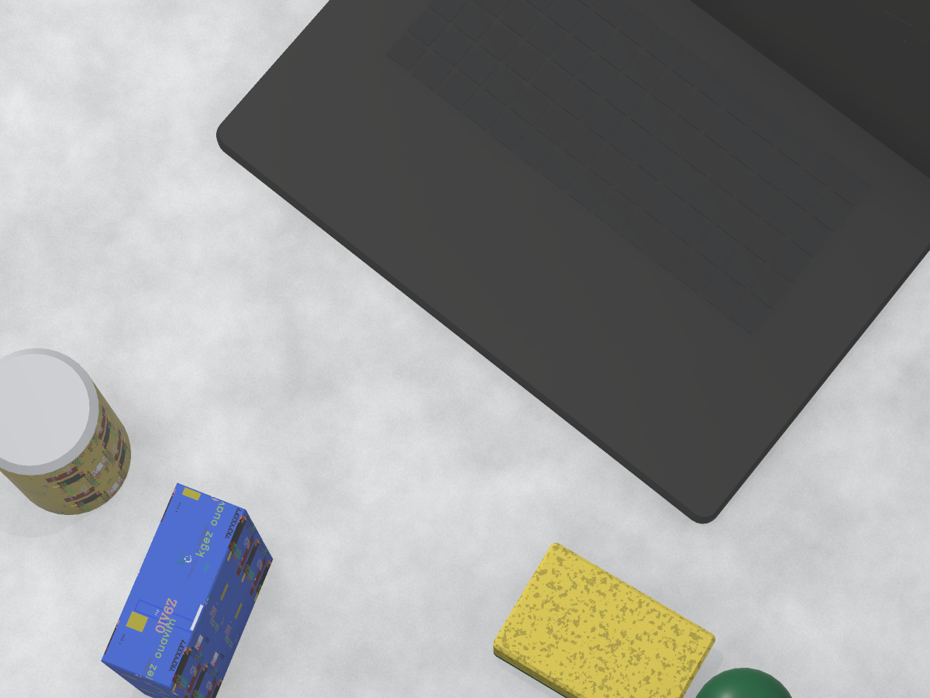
Find the depth of the can at (59,433). -> 122 centimeters.
Let me know the depth of the box at (190,599). -> 117 centimeters.
What's the depth of the laptop at (620,197) in this frame? -> 137 centimeters.
Is the separation between the spot at (181,624) and the camera under 200 centimeters? Return a boolean. -> True
The sponge at (598,634) is how far from the camera? -> 128 centimeters.
the depth at the spot at (493,98)? -> 138 centimeters.
Is distance camera to the spot at (657,144) smaller than 70 centimeters? Return a boolean. -> False
